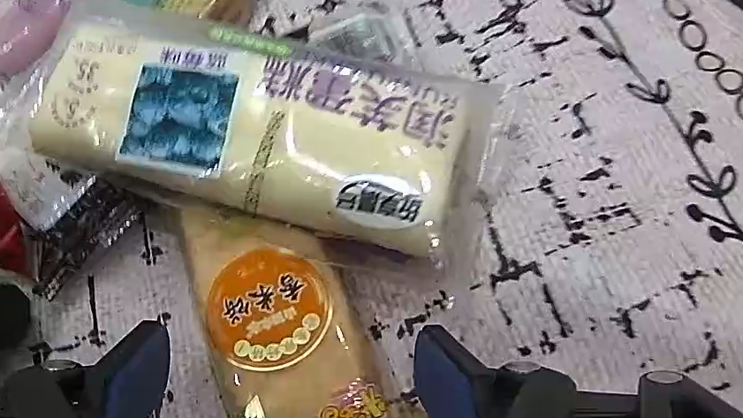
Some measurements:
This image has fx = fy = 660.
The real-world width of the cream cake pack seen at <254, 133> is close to 4.3 cm.
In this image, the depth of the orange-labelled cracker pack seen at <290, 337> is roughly 15.4 cm.
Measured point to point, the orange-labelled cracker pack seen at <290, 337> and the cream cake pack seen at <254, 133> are 4.9 cm apart.
